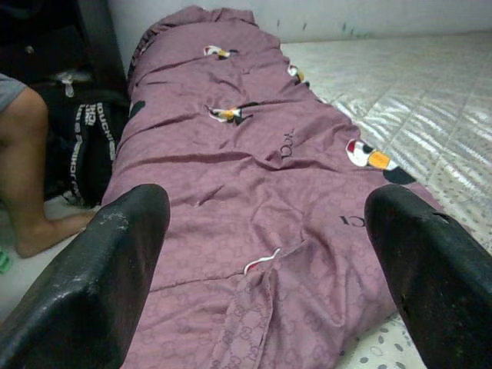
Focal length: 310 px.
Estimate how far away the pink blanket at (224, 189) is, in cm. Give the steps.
Actual span ≈ 44.9 cm
Endpoints: (104, 197), (385, 180)
Span in pixels = sqrt((385 - 104)^2 + (197 - 180)^2) = 282 px
Distance = focal length * actual span / span in pixels = 310 * 44.9 / 282 = 49.4 cm
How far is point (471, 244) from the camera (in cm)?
6.5
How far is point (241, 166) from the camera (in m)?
0.506
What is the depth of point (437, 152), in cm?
59.4
